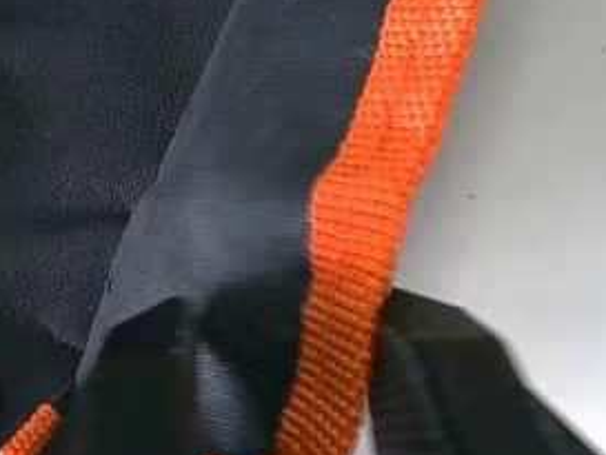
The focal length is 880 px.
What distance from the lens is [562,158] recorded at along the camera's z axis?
0.127 m

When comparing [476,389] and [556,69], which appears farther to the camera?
[556,69]

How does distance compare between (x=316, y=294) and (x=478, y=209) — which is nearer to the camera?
(x=316, y=294)

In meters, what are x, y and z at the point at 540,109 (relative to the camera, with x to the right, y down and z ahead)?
(0.034, -0.017, 0.131)

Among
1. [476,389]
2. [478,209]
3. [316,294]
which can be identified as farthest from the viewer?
[478,209]

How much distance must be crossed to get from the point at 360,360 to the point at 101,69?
72mm

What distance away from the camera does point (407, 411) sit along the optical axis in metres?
0.077

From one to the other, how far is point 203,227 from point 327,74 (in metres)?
0.024

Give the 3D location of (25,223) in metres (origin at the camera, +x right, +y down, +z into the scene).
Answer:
(-0.042, -0.001, 0.129)

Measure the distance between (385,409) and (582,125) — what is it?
6.2 cm

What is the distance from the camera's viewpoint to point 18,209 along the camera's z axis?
13.0 centimetres

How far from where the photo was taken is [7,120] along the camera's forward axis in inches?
5.38

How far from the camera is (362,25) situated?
0.365 ft

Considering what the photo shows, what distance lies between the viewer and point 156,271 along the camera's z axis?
0.111m

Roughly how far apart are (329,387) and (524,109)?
0.059 metres

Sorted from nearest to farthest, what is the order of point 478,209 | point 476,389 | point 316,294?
point 476,389 → point 316,294 → point 478,209

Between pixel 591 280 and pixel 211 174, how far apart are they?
52mm

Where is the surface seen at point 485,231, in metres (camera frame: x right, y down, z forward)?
(0.025, 0.001, 0.125)

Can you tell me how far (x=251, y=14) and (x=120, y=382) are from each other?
0.066 meters

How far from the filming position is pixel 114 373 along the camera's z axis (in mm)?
80

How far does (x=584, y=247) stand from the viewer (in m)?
0.121

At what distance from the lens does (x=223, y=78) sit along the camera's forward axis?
0.395 feet

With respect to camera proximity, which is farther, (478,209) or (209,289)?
(478,209)
